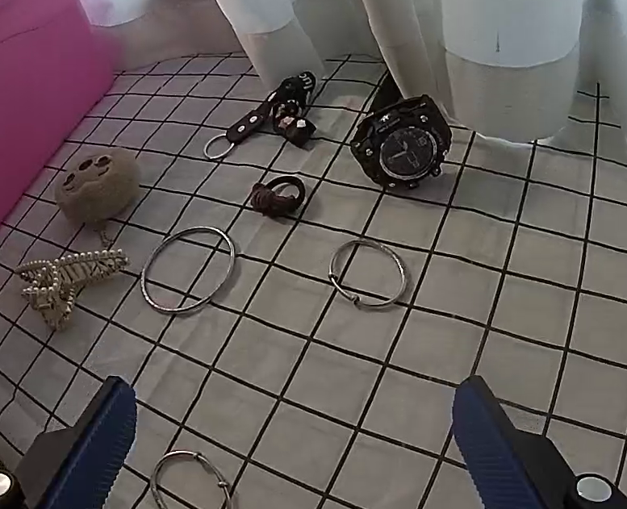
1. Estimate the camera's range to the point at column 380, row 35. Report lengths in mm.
324mm
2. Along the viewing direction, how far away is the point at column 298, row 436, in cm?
25.3cm
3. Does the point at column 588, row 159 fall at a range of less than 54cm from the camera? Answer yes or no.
yes
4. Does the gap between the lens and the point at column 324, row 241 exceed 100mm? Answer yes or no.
yes
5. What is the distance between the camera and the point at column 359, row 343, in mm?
278mm
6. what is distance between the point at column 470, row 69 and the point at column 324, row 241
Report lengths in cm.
15.2cm
